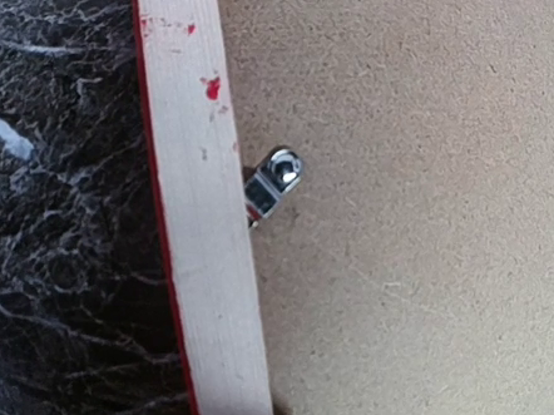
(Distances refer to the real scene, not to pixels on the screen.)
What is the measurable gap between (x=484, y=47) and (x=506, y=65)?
10 millimetres

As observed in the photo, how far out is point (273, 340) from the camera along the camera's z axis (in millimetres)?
97

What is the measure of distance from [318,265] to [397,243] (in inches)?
0.85

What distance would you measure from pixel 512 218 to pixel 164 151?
0.100m

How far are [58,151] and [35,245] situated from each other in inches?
0.84

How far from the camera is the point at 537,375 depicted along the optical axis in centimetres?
12.4

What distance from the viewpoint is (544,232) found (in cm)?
12.1

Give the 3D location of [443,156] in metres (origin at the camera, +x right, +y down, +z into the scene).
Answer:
(0.044, -0.013, 0.107)

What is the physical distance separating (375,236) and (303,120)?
0.106ft

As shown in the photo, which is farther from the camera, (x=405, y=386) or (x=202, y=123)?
(x=405, y=386)

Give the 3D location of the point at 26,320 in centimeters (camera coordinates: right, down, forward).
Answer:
(-5.6, 2.5, 8.3)

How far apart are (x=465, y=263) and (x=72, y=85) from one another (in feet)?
0.358

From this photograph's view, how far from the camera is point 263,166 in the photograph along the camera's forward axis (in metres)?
0.094

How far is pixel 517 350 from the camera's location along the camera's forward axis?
0.120 metres

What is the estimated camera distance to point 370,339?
103 millimetres

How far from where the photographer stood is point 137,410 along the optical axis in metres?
0.092

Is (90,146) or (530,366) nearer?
(90,146)

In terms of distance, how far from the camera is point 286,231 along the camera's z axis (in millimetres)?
96

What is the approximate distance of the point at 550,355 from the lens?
126mm

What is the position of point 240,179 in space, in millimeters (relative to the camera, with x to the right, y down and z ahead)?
(-7, -5, 84)

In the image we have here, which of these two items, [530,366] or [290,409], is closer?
[290,409]
